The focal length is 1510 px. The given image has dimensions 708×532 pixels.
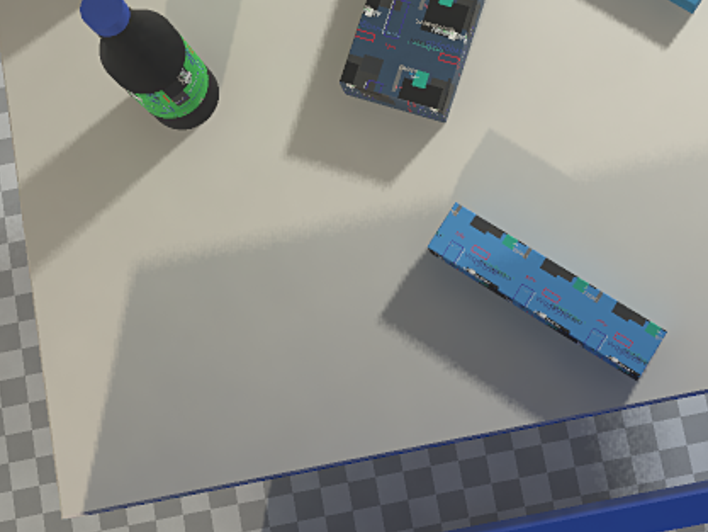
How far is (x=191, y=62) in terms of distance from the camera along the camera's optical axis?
1.170m

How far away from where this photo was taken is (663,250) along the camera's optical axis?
47.13 inches

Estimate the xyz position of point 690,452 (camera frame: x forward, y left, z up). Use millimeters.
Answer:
(1911, -427, -238)

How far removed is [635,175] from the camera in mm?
1209

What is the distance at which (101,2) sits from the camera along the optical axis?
104.5 centimetres

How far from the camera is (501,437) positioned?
1946 mm

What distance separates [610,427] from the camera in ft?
6.329

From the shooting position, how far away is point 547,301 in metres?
1.168

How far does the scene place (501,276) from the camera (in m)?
1.176

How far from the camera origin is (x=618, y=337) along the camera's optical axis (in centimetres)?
115.7
